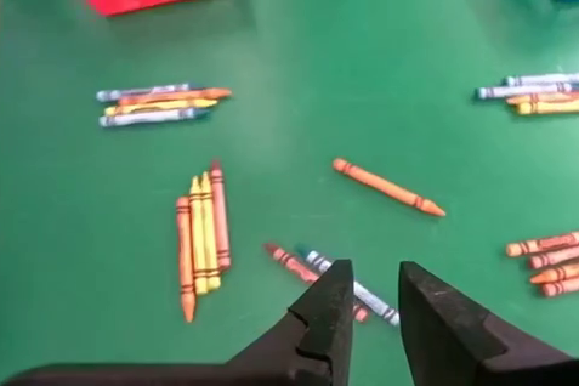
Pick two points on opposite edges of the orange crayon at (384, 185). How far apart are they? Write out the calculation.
Real span ≈ 9.2 cm
Endpoints: (334, 162), (444, 214)
Span in pixels = √((444 - 334)² + (214 - 162)²) = 122 px
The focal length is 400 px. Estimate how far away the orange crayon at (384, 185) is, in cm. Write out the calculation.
Distance = focal length × real span / span in pixels = 400 × 9.2 / 122 = 30.2 cm
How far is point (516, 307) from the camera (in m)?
0.271
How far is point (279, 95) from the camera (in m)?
0.341
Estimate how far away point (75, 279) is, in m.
0.284
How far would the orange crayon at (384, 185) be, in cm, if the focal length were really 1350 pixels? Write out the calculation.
Distance = focal length × real span / span in pixels = 1350 × 9.2 / 122 = 101.8 cm
